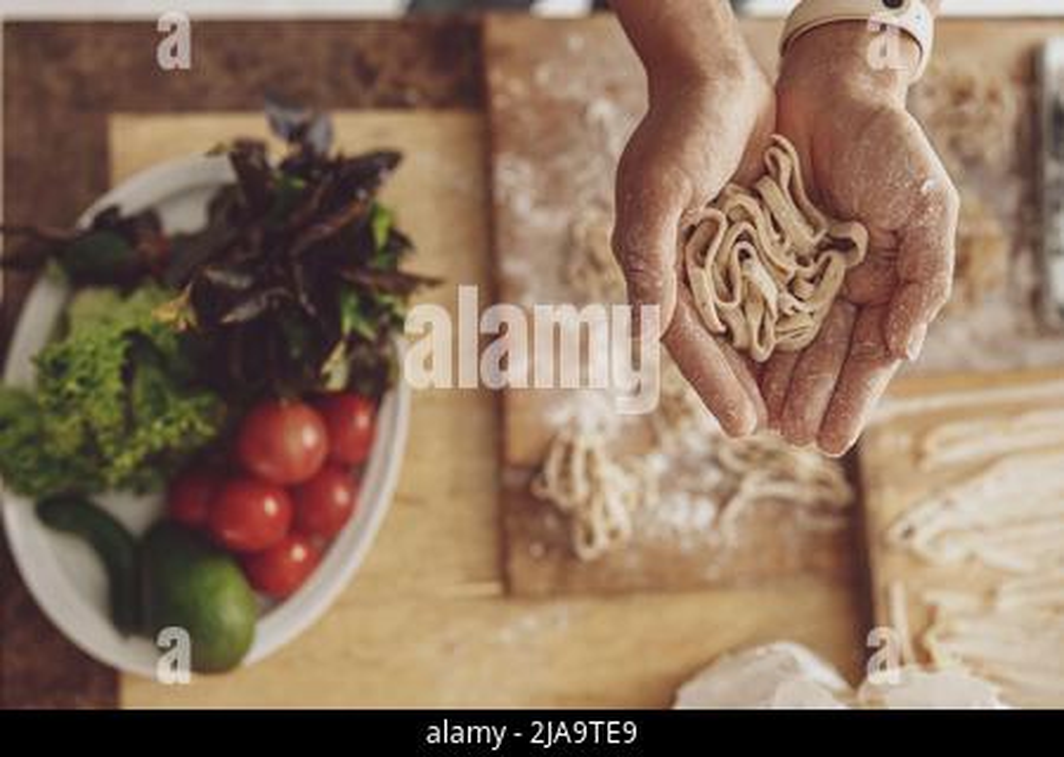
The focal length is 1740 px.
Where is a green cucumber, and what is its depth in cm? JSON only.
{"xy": [105, 550], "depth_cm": 107.5}
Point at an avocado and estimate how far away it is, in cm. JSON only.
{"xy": [197, 597], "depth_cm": 103.6}
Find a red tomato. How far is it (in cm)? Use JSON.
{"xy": [282, 443], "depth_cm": 104.1}
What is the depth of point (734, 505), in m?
1.136
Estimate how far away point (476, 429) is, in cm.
115.3
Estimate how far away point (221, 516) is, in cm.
105.1
